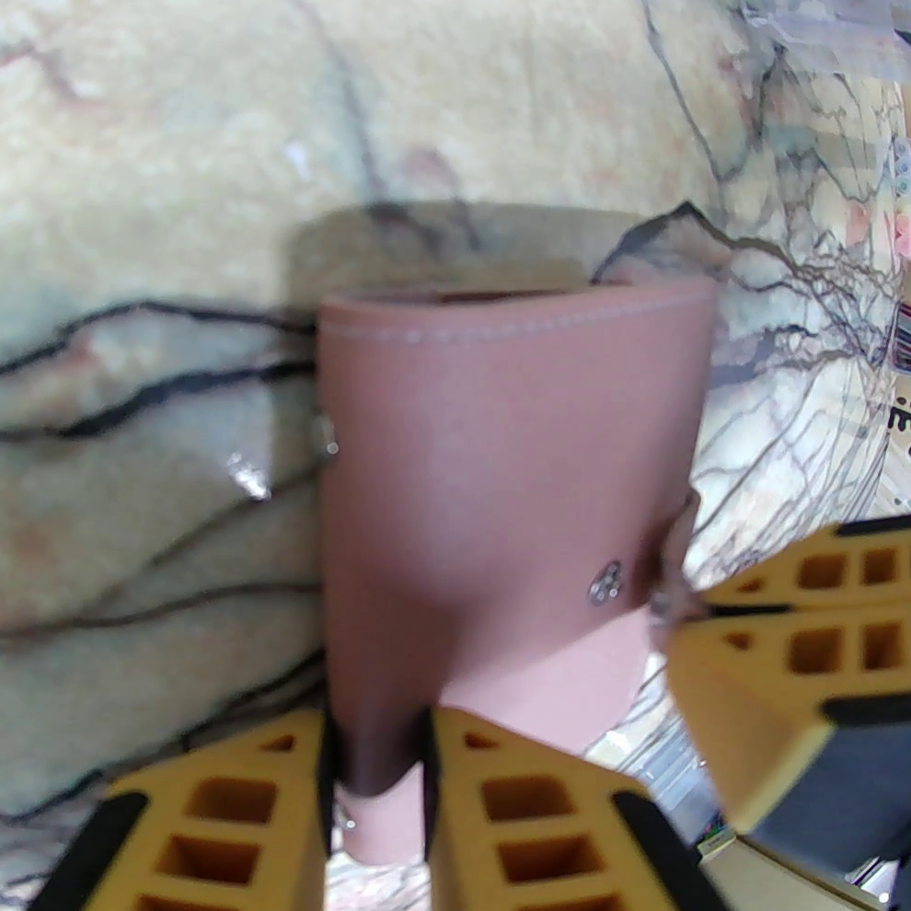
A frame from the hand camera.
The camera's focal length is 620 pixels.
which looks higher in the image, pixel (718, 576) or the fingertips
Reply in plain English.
Pixel (718, 576) is higher in the image.
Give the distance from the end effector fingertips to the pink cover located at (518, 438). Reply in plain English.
Roughly 5.3 centimetres.
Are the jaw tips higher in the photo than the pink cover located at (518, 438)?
No.
